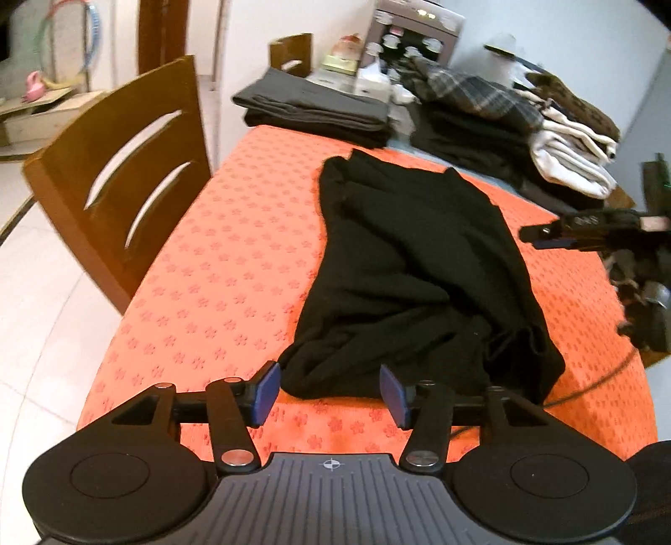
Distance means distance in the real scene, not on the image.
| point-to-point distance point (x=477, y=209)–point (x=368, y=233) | 19.1 centimetres. |
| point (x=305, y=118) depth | 49.4 centimetres. |
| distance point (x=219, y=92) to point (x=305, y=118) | 93.7 centimetres. |
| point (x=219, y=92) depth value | 110.3 centimetres. |
